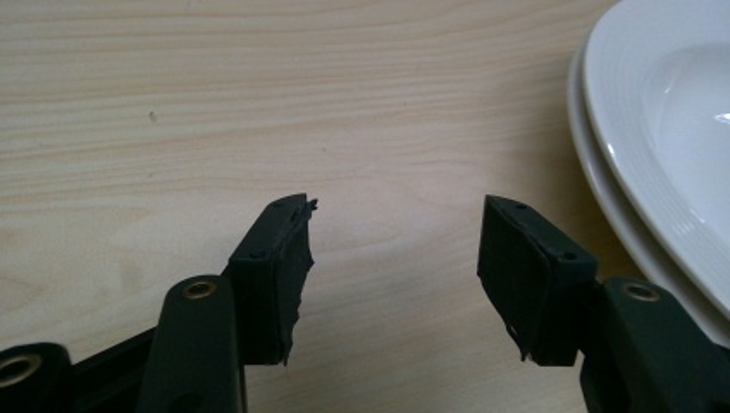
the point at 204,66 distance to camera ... 17 centimeters
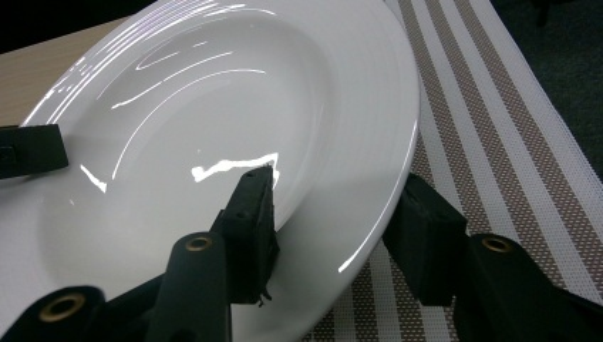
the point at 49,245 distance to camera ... 14 centimeters
